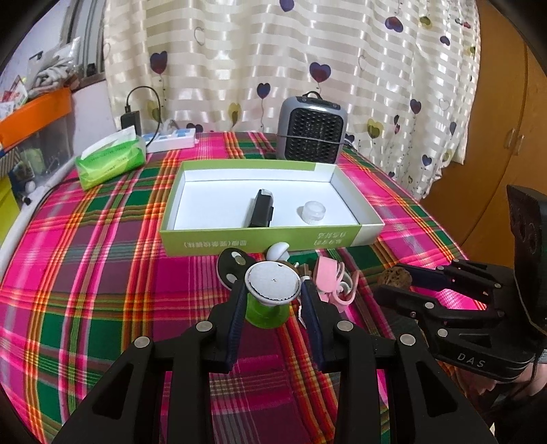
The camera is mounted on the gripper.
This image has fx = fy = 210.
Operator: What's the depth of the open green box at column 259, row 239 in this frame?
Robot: 19.6 centimeters
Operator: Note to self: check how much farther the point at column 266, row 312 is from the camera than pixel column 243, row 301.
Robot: 2.1 centimeters
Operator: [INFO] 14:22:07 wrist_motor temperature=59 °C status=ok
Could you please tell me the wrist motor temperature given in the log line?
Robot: 59 °C
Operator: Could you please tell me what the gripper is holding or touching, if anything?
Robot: A white-topped green object, apparently between its fingers
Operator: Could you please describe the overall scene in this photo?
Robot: A table covered with a colourful plaid cloth stands in front of a window with a heart-patterned curtain. On it are a shallow white and green box, a dark rounded device, a green and white packet and a cluster of small items near the middle. Black gripper parts reach in from the bottom and right, and there is a brown wooden cabinet on the right.
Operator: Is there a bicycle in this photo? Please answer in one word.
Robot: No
